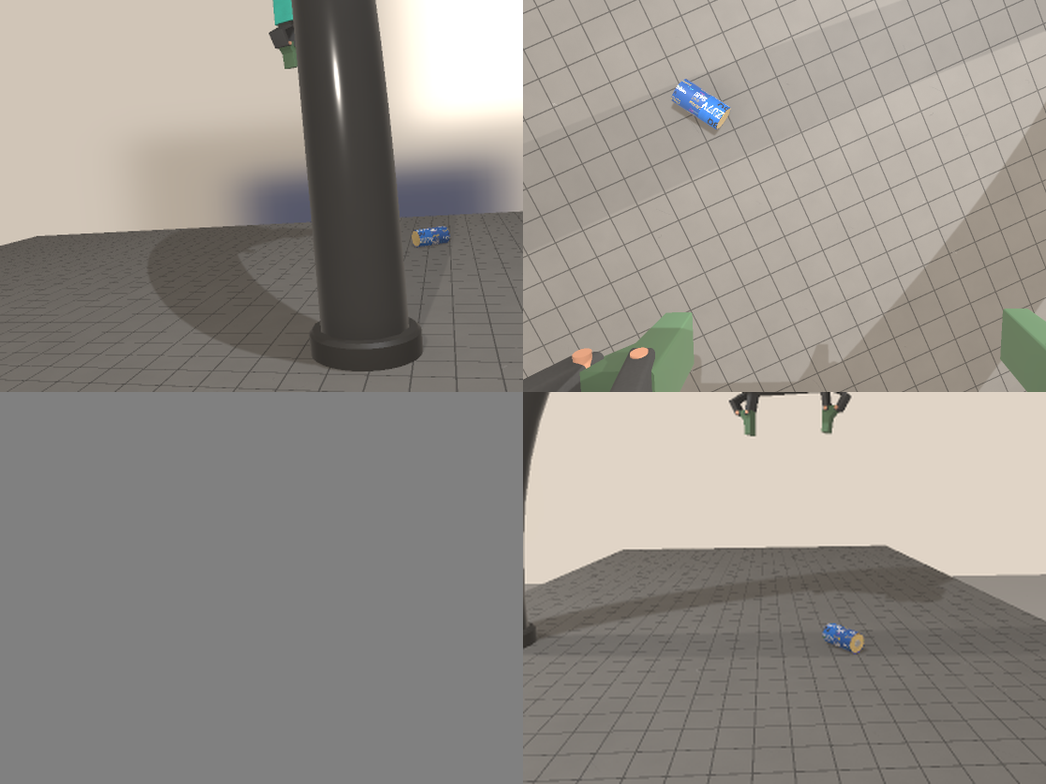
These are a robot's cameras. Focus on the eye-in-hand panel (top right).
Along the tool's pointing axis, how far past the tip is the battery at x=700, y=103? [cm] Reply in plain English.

The approach-axis offset between the TCP and the battery at x=700, y=103 is 24.8 cm.

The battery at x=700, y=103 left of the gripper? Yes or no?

yes

